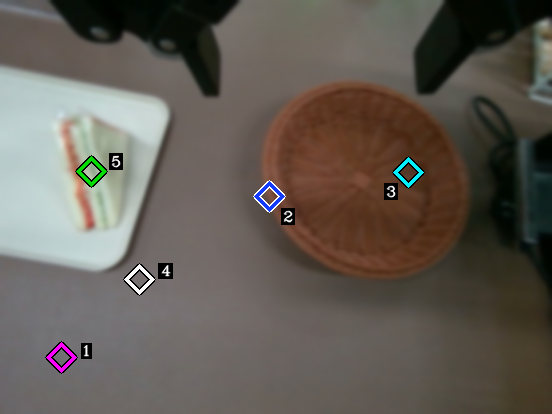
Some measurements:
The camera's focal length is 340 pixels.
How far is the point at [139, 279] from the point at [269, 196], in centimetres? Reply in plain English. The actual distance between the point at [139, 279] and the point at [269, 196] is close to 20 cm.
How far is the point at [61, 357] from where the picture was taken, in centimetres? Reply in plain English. The camera is separated from the point at [61, 357] by 39 cm.
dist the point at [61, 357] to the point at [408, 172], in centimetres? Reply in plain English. From the point at [61, 357] to the point at [408, 172] it is 53 cm.
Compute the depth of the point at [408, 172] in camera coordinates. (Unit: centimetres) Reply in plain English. Along the camera's viewing axis, the point at [408, 172] is 51 cm out.
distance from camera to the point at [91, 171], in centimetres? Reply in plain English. The camera is separated from the point at [91, 171] by 46 cm.
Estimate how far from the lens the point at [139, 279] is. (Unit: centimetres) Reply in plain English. The point at [139, 279] is at a depth of 43 cm.
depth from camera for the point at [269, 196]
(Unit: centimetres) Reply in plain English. Relative to the camera, the point at [269, 196] sits at a depth of 43 cm.
